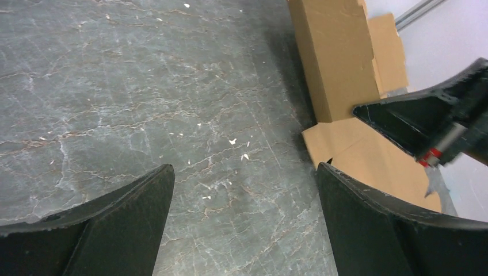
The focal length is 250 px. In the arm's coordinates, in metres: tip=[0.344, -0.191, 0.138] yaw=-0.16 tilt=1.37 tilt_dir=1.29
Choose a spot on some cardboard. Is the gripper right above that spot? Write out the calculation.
Cardboard: at (346, 60)
Spot straight below the gripper: (178, 205)
Gap right in the image ~ 0.146 m
Gap up in the image ~ 0.165 m
Image right, in the arm's axes = (cos(yaw), sin(yaw)) = (cos(-0.16), sin(-0.16)) = (0.987, -0.159)
Image up, in the arm's axes = (-sin(yaw), cos(yaw)) = (0.159, 0.987)
Move = gap right * image right + gap up * image up = 0.146 * (0.987, -0.159) + 0.165 * (0.159, 0.987) = (0.170, 0.140) m
New position = tip + move = (0.344, -0.191) + (0.170, 0.140) = (0.514, -0.051) m
Length of the move = sqrt(0.170**2 + 0.140**2) = 0.220 m
Lined up (within 0.02 m)? 0.220 >= 0.02, so no
